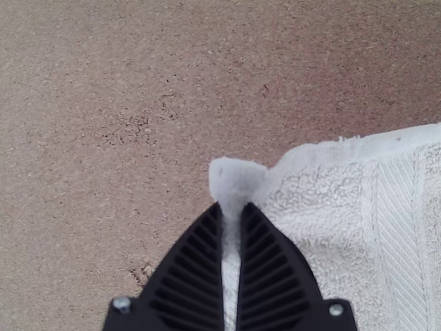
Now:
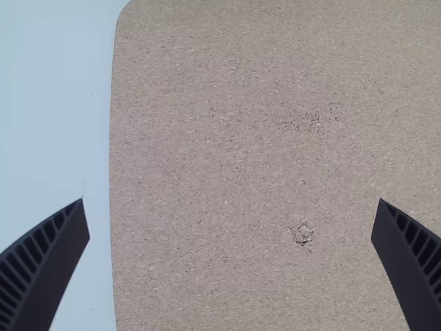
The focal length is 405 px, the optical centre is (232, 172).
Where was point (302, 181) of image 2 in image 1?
[135, 211]
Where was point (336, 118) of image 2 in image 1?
[172, 116]
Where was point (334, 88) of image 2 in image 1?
[167, 72]
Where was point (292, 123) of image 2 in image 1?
[114, 134]
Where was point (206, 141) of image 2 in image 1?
[28, 174]
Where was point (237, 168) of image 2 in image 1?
[61, 203]
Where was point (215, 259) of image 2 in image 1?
[63, 308]
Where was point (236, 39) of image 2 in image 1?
[48, 37]
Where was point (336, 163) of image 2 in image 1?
[178, 180]
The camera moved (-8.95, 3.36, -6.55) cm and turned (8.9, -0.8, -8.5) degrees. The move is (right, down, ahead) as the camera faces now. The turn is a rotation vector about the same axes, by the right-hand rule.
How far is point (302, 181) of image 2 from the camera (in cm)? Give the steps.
Same point in image 1: (135, 211)
Lens distortion: small
Corrected for the turn = (135, 211) rotated by (-8.9, 0.8, 8.5) degrees = (129, 261)
Parallax in x = 129 − 302 = -173 px
Pixels from centre = 129 − 232 = -103 px
Depth = (focal length × move right − pixels from centre × move ahead) ÷ parallax = (405 × (-8.95) − (-103) × (-6.55)) ÷ (-173) = (-3624.75 − 674.65) ÷ (-173) = -4299.4 ÷ (-173) = 24.9 cm
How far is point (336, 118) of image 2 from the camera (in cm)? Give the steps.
Same point in image 1: (172, 116)
Lens distortion: small
Corrected for the turn = (172, 116) rotated by (-8.9, 0.8, 8.5) degrees = (183, 171)
Parallax in x = 183 − 336 = -153 px
Pixels from centre = 183 − 232 = -49 px
Depth = (focal length × move right − pixels from centre × move ahead) ÷ parallax = (405 × (-8.95) − (-49) × (-6.55)) ÷ (-153) = (-3624.75 − 320.95) ÷ (-153) = -3945.7 ÷ (-153) = 25.8 cm
